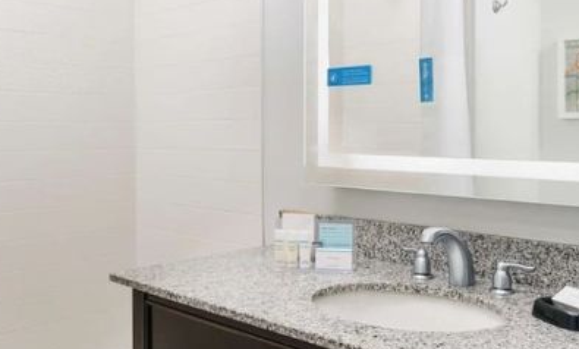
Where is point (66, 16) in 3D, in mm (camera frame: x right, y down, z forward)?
(-793, -561, 2264)

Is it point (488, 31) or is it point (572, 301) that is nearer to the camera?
point (572, 301)

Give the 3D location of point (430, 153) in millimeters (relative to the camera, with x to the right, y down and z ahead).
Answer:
(333, -52, 1535)

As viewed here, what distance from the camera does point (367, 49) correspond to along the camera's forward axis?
1654mm

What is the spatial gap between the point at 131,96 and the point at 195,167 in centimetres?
47

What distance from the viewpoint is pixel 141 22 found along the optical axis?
7.97 ft

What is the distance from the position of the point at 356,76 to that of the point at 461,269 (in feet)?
1.88

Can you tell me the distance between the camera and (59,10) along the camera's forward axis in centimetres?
224

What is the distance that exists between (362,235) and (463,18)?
0.59 metres

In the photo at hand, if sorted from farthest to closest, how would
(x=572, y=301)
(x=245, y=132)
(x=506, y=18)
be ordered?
(x=245, y=132) > (x=506, y=18) > (x=572, y=301)

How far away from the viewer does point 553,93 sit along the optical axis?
51.9 inches

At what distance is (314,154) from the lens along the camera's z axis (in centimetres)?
176

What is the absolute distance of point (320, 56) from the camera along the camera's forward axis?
1741mm

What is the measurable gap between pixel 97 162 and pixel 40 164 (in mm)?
215

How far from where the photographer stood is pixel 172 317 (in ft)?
4.54

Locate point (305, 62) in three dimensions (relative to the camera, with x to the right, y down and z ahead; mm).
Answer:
(44, -312, 1778)

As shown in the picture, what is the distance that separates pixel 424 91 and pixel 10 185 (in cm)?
142

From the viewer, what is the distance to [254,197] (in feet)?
6.60

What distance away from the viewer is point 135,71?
2459 millimetres

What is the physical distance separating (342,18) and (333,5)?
46mm

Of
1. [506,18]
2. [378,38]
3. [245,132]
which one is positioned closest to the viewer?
[506,18]

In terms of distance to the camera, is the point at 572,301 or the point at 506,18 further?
the point at 506,18

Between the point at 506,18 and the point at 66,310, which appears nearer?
the point at 506,18
